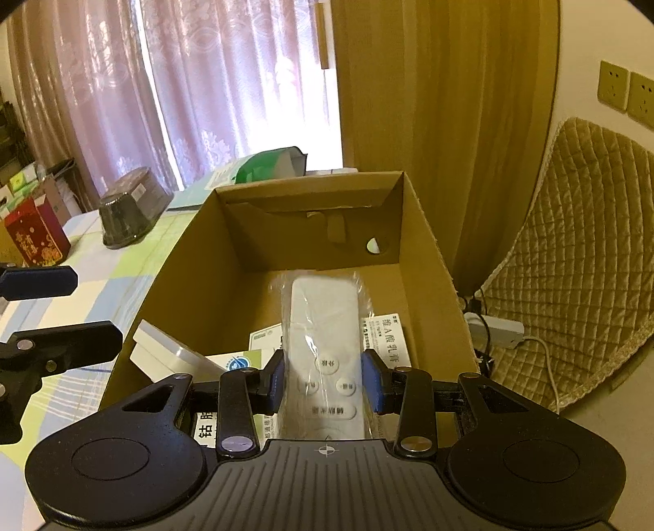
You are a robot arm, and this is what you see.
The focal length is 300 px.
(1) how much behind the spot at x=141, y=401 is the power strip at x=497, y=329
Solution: 51.7 cm
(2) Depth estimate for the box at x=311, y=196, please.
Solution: 31.1 cm
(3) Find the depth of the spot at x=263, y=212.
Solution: 32.7 cm
